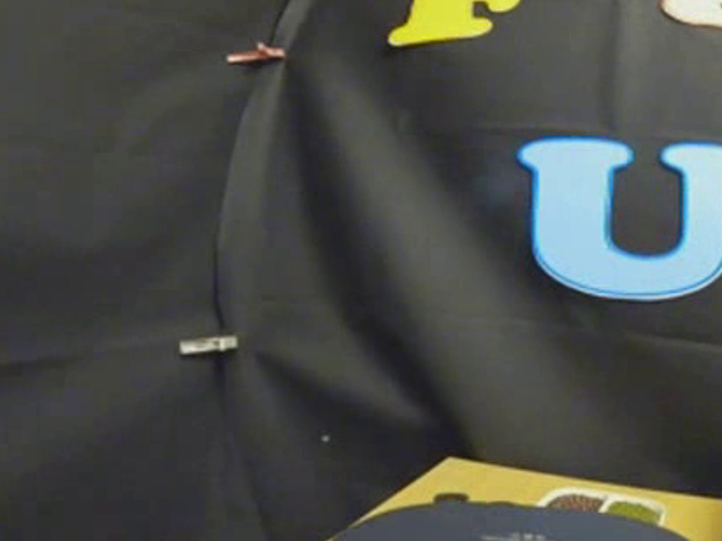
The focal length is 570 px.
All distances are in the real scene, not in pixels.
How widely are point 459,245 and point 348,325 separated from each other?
25.6cm

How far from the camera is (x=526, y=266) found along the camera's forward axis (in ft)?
2.621

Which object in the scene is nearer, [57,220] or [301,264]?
[57,220]

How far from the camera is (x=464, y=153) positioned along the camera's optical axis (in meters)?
0.851

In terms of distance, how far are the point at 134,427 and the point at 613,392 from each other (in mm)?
802

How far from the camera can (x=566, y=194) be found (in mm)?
778

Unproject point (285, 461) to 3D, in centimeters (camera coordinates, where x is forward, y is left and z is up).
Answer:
(103.3, 16.1, -40.9)

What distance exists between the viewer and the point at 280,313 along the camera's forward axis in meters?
1.019

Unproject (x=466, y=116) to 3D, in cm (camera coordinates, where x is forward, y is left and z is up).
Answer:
(85.3, -14.9, 28.2)

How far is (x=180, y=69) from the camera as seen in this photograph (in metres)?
0.944

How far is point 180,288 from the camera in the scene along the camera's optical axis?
3.228ft

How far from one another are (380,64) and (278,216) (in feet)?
1.154

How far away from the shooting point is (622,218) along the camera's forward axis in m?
0.738

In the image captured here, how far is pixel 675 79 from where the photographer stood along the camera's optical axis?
2.318 ft

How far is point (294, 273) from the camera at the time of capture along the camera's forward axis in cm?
100.2

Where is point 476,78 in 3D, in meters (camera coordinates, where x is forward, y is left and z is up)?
(0.850, -0.161, 0.362)

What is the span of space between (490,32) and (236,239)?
59.5cm

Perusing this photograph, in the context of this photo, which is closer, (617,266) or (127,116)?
(617,266)

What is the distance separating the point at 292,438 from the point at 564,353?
0.558 m

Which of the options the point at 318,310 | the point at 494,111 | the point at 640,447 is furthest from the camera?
the point at 318,310

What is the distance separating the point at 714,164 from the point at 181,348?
0.932 metres

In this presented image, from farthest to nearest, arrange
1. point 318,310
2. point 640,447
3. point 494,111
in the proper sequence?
point 318,310 > point 494,111 > point 640,447
